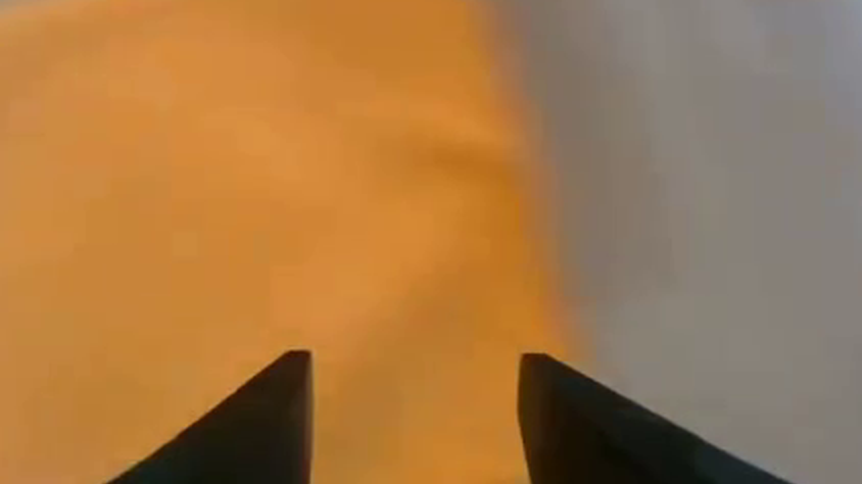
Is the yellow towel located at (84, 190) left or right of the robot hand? left
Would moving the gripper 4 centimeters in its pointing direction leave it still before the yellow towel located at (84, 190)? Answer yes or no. yes
